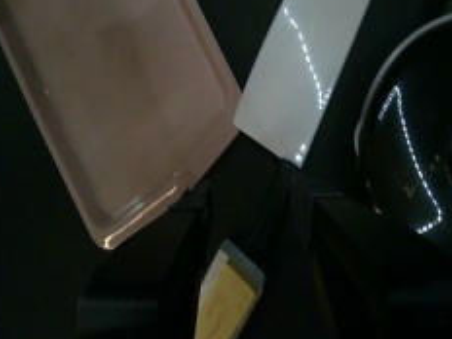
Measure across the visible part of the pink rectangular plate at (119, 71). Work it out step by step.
Real size ~ 16.4 cm
Edge pixels: (32, 110), (205, 25)
Size in the image = sqrt((205 - 32)**2 + (110 - 25)**2) = 193 px
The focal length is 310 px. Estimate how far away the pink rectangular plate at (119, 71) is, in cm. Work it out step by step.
Depth = focal length * real size / size in the image = 310 * 16.4 / 193 = 26.3 cm
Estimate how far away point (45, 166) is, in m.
0.272
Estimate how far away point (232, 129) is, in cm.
23.0
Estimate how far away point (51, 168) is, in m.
0.271
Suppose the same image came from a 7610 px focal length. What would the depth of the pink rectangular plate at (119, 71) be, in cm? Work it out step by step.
Depth = focal length * real size / size in the image = 7610 * 16.4 / 193 = 646.7 cm
